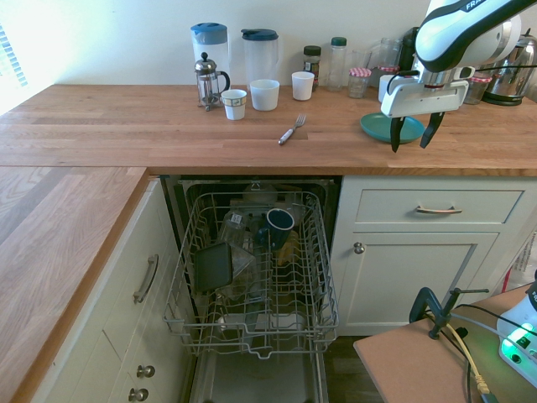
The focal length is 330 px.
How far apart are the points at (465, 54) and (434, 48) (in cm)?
5.0
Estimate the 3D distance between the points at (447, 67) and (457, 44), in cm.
4.2
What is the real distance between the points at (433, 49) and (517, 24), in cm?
15.2
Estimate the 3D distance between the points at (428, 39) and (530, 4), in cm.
13.8
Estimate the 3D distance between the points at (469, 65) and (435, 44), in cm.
8.9
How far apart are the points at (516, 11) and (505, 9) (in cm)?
1.4
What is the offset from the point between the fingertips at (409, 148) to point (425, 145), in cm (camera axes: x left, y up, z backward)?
-4.1, 0.6, 0.1
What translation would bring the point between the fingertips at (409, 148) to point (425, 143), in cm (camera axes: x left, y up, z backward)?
-4.1, 1.2, 0.2
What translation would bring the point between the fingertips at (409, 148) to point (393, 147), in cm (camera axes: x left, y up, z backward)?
4.5, -0.1, 2.1
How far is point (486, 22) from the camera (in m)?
0.482
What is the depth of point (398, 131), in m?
0.771
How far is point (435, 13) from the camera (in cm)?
54.9
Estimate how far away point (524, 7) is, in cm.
45.0
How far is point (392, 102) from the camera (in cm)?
71.1
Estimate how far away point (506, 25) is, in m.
0.551
